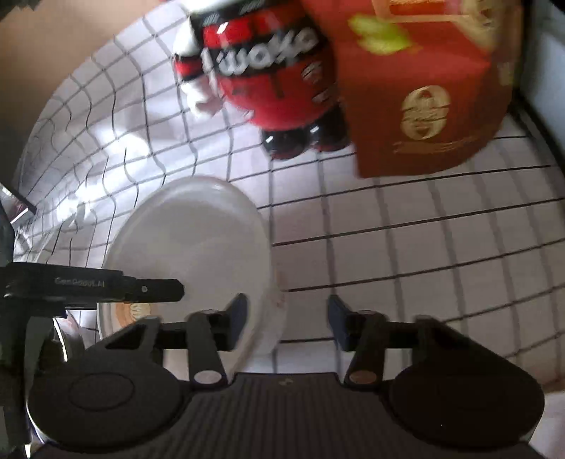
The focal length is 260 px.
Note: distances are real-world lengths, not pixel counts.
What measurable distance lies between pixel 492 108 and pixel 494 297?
0.141 meters

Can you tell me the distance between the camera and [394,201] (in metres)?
0.200

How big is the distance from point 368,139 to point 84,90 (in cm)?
37.6

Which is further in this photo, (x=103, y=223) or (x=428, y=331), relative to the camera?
(x=103, y=223)

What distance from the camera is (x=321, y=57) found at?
145mm

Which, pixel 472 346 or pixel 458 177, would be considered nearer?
pixel 472 346

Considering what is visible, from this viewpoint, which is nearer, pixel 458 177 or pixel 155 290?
pixel 155 290

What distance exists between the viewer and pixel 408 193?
0.199m

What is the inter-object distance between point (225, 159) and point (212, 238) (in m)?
0.144

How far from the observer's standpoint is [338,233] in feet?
0.672

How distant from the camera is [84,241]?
31.4 centimetres

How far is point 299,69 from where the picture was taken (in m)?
0.146

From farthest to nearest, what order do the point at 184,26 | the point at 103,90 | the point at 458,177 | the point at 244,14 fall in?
the point at 103,90, the point at 458,177, the point at 184,26, the point at 244,14

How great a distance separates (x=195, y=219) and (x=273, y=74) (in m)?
0.106

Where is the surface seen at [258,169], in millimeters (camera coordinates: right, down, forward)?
(-27, -68, 256)

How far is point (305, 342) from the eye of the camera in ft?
0.594

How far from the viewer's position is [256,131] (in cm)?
27.7

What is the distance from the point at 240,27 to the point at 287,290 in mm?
187

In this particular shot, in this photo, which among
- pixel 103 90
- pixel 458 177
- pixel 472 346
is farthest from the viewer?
pixel 103 90

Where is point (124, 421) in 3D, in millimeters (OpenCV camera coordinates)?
(-33, 38, 37)

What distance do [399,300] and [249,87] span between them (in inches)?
7.14

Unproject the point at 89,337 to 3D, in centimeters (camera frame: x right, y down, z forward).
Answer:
(-24.7, 12.5, 24.7)

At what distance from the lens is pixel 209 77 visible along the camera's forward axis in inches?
6.73
